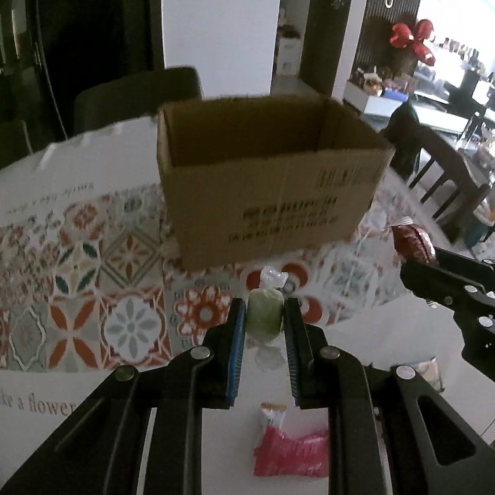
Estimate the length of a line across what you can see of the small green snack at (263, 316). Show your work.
Physical size ≈ 2.8 cm
Endpoints: (261, 342), (267, 288)
Size in the image = √((267 − 261)² + (342 − 288)²) = 54 px
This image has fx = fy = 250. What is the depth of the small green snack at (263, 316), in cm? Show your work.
Depth = focal length × physical size / size in the image = 250 × 2.8 / 54 = 13.0 cm
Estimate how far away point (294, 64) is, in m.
2.855
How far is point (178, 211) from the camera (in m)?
0.207
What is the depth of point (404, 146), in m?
0.609
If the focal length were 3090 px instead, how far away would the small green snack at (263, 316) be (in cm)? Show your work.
Depth = focal length × physical size / size in the image = 3090 × 2.8 / 54 = 160.2 cm
